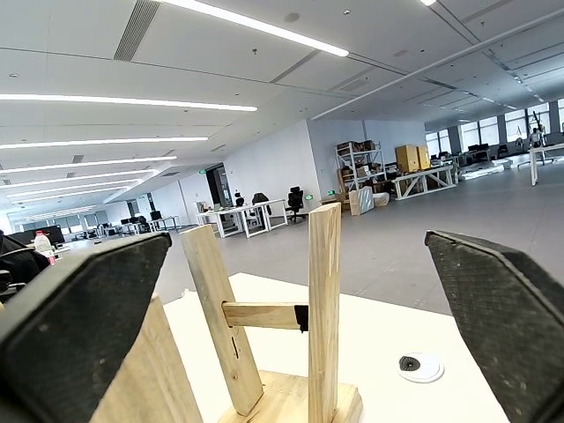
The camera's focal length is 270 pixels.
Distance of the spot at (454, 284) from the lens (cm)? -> 8.1 centimeters.
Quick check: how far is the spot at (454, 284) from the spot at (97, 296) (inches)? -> 3.8 inches.
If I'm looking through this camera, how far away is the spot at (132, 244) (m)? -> 0.077 meters.
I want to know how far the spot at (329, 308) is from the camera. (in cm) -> 21.3 centimeters.
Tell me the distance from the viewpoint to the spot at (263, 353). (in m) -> 0.427 meters.
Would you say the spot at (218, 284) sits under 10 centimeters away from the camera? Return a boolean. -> False
